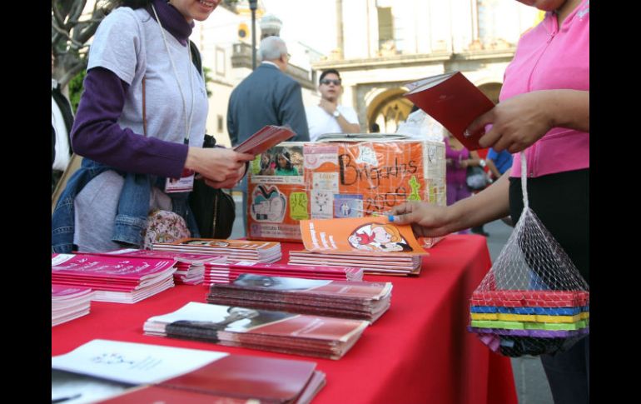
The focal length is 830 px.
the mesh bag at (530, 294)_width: 0.22 m
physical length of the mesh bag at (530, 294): 0.38 m
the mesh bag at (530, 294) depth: 1.56 m
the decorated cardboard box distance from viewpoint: 2.35 m
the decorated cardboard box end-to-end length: 0.57 m
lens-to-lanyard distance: 2.12 m
